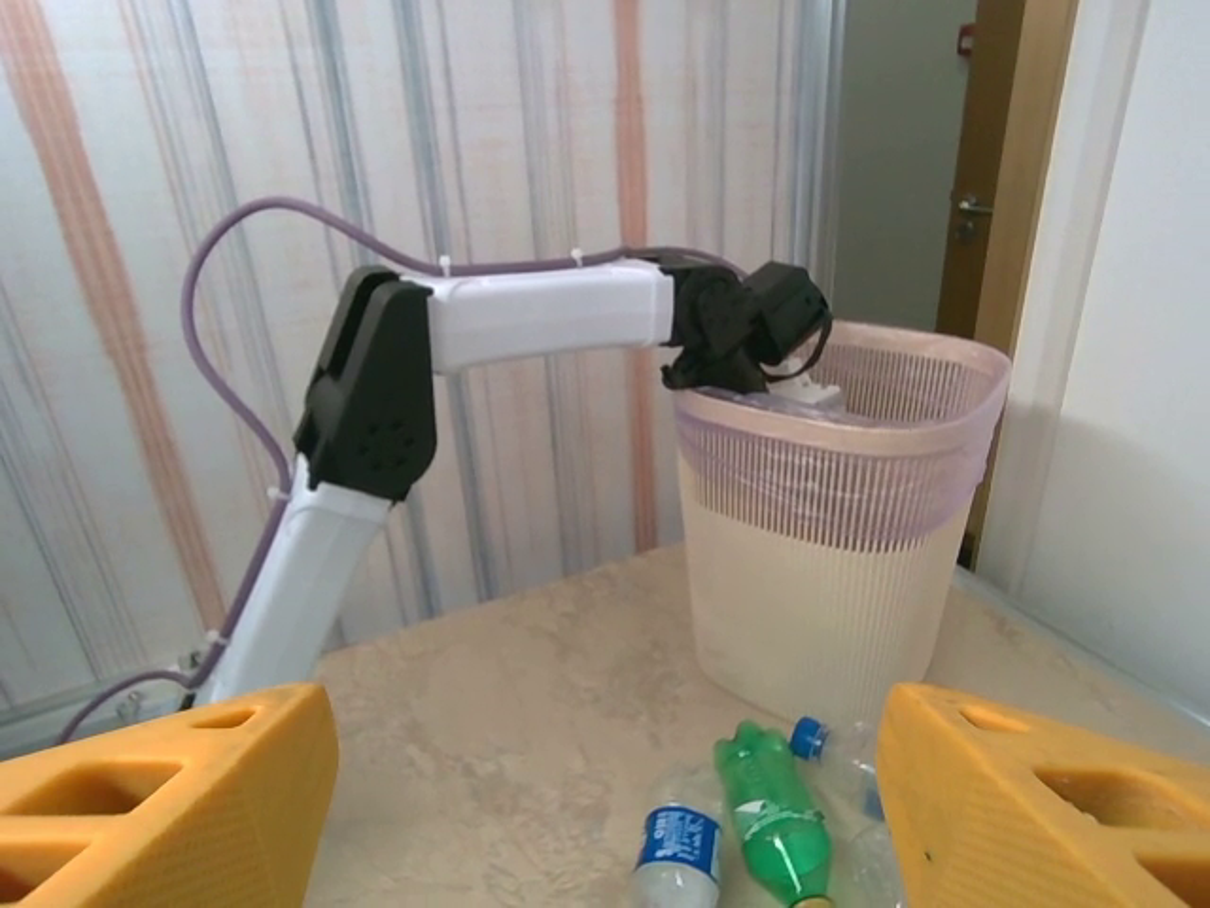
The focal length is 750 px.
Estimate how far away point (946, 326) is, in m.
2.240
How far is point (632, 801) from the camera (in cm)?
59.7
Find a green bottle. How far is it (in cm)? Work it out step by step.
Location: (776, 814)
Edge pixels: (735, 825), (812, 798)
Apparent span = √((812 − 735)² + (825 − 798)²) = 82 px
Actual span ≈ 5.8 cm
Depth = focal length × actual span / apparent span = 750 × 5.8 / 82 = 53.0 cm
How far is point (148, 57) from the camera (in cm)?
61.1
